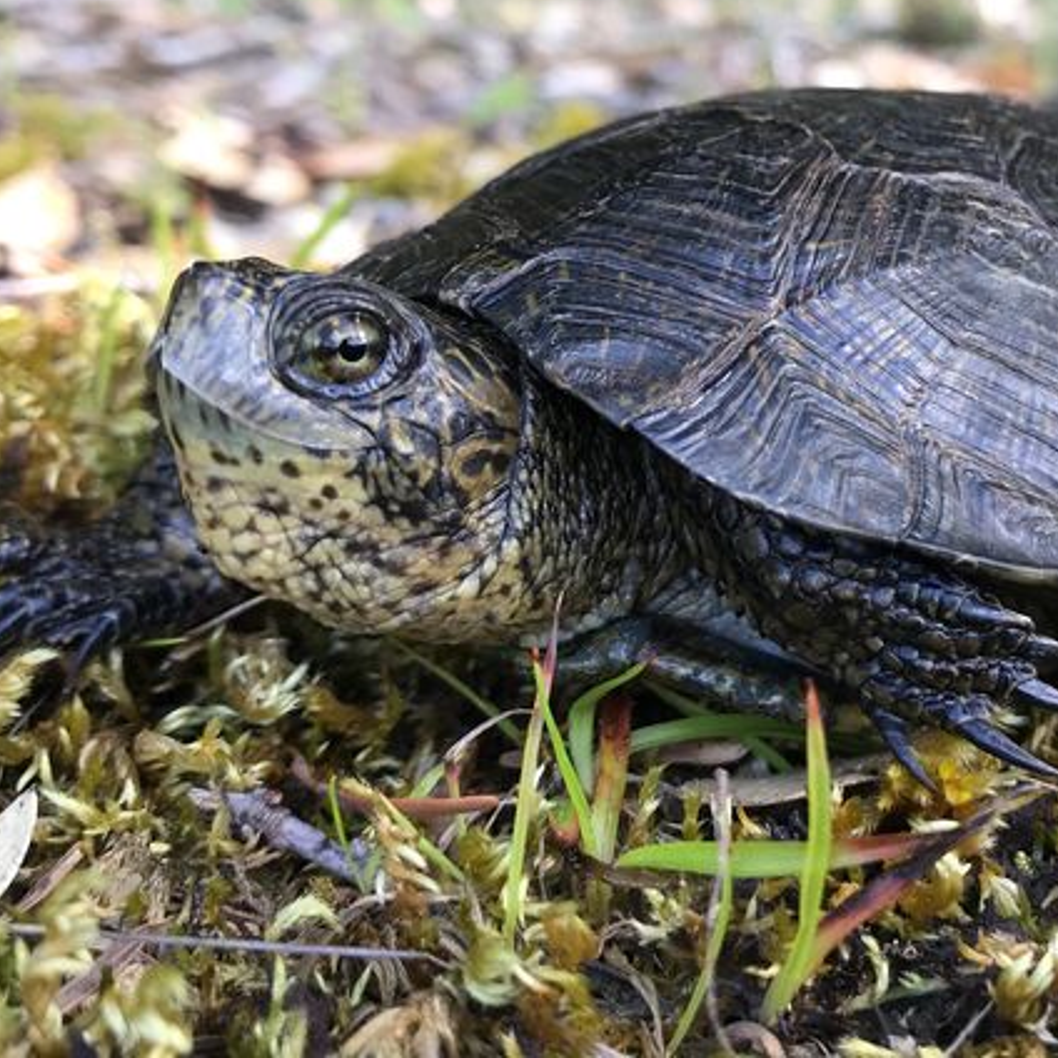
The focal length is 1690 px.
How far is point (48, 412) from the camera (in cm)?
21.5
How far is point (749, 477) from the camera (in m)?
0.176
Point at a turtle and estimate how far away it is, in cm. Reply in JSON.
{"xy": [777, 427], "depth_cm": 17.9}
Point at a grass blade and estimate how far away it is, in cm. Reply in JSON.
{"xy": [809, 874], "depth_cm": 14.8}
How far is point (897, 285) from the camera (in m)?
0.190
